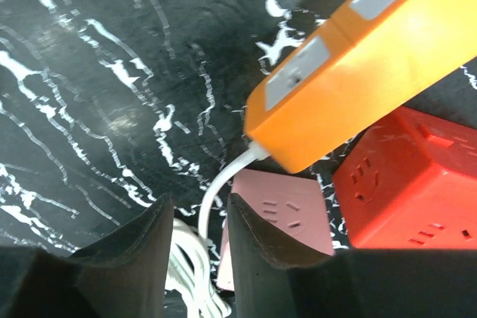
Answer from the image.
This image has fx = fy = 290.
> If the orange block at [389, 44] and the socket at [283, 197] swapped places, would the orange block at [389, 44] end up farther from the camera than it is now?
yes
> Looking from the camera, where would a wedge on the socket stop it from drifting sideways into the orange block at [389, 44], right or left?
right
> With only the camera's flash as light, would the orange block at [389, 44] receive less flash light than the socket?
no
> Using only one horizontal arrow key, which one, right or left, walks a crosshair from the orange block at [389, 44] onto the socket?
left
